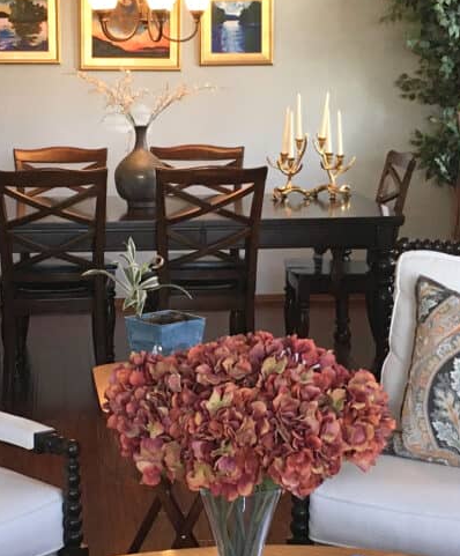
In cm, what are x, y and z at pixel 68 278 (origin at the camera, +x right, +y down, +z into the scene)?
(-70, 0, 520)

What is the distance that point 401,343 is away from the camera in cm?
328

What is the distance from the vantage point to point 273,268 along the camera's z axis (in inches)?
301

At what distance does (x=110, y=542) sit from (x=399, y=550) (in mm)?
1190

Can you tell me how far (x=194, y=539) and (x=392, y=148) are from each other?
14.9 feet

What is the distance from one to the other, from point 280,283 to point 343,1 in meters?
1.81

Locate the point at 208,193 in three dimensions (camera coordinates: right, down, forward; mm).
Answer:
(-107, -419, 5940)

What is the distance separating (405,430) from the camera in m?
3.07

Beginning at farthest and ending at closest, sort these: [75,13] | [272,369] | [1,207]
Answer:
[75,13] > [1,207] > [272,369]

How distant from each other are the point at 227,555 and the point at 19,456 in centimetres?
269

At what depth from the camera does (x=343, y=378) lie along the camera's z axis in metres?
1.95

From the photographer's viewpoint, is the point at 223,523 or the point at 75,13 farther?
the point at 75,13

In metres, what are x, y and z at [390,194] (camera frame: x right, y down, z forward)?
(0.79, -0.41, 5.98)

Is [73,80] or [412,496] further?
[73,80]

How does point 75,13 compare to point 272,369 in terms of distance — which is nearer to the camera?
point 272,369

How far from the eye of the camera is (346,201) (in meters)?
5.79

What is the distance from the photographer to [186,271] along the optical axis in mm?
5227

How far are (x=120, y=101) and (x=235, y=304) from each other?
5.81ft

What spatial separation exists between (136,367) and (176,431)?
0.14m

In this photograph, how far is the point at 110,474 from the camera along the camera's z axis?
4345mm

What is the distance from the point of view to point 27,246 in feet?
16.5

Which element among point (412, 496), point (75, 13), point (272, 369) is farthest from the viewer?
point (75, 13)

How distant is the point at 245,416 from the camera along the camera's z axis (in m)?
1.84
